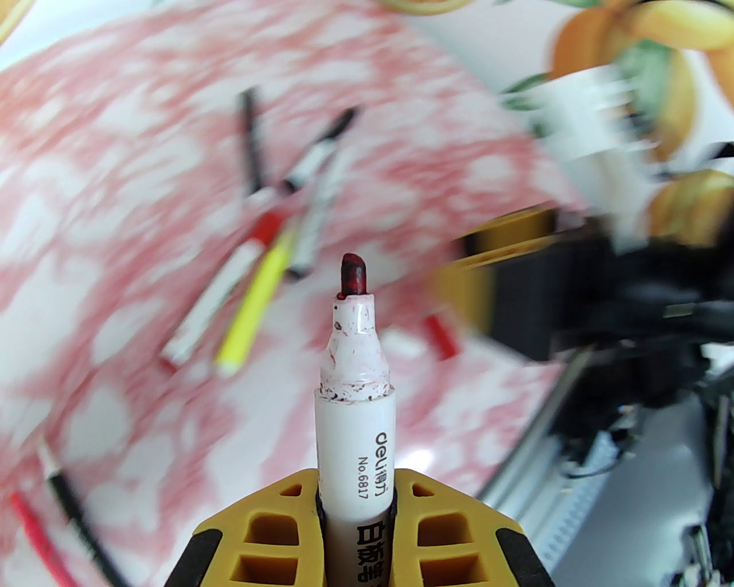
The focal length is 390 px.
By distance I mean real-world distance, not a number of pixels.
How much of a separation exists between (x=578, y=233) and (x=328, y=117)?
0.301m

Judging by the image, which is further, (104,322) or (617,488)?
(617,488)

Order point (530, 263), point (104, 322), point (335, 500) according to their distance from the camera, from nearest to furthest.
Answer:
point (335, 500) < point (530, 263) < point (104, 322)

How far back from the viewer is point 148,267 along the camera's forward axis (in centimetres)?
25.0

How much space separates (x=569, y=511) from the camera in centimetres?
29.6

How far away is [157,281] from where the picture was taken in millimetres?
249

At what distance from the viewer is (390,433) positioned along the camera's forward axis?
0.070m

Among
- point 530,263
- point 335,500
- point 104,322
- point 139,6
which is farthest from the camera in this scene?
point 139,6

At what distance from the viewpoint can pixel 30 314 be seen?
19.9cm

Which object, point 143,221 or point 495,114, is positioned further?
point 495,114

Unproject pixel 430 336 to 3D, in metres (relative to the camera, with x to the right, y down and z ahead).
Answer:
(0.061, 0.034, 0.315)

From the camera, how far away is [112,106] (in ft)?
0.941

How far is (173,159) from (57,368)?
0.196m

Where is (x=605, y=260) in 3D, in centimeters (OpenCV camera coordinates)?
(11.0, -1.5, 14.4)

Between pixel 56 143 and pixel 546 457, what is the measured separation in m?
0.553

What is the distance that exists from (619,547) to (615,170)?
555 millimetres

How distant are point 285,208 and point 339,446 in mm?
270

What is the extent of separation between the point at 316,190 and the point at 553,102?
0.225m

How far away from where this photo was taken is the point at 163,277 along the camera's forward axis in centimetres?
25.2

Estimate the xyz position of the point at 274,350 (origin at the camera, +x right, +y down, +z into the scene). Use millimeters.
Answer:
(-56, 38, 263)

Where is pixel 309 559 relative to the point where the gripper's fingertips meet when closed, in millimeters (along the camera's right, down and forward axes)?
(-3, 0, -37)

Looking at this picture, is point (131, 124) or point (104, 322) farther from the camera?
point (131, 124)

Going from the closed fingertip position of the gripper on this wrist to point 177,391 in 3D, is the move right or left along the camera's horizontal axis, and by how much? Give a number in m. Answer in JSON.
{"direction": "left", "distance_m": 0.111}

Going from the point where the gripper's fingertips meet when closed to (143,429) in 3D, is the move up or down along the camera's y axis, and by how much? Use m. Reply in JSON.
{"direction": "down", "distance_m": 0.040}

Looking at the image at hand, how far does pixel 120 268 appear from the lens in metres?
0.241

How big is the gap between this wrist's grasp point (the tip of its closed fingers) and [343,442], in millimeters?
31

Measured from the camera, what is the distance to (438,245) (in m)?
0.358
